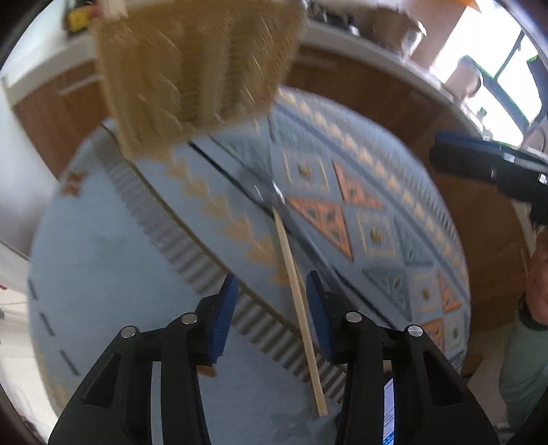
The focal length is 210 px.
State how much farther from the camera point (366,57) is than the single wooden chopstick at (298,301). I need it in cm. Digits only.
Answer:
20.1
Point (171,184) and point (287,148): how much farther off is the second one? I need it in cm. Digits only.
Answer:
5.2
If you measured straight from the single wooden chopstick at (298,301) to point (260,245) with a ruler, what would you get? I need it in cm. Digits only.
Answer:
5.6
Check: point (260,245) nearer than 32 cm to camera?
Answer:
yes
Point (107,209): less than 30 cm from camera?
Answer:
yes
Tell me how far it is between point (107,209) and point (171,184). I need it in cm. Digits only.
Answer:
6.9
